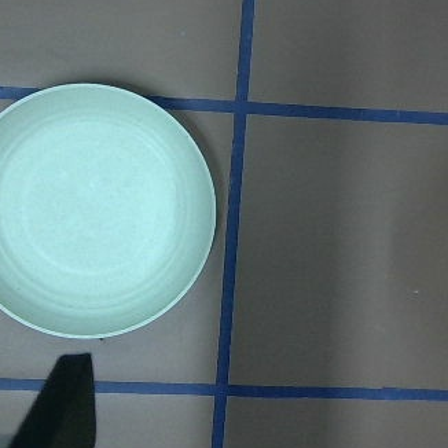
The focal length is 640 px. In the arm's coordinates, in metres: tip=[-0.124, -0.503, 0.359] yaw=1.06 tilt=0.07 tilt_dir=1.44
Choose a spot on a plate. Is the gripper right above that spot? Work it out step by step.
Plate: at (85, 208)
Where the gripper would land: (222, 172)
Gap right in the picture ≈ -0.110 m
Gap up in the picture ≈ -0.026 m
Picture right, in the arm's axes = (cos(yaw), sin(yaw)) = (cos(1.06), sin(1.06)) = (0.489, 0.872)
Picture up, in the arm's axes = (-sin(yaw), cos(yaw)) = (-0.872, 0.489)
Move = gap right × picture right + gap up × picture up = -0.110 × (0.489, 0.872) + (-0.026) × (-0.872, 0.489) = (-0.031, -0.109) m
Goal = tip + move = (-0.124, -0.503) + (-0.031, -0.109) = (-0.155, -0.612) m
Distance to move = √((-0.031)² + (-0.109)²) = 0.113 m
Lined up (within 0.02 m)? 0.113 ≥ 0.02, so no
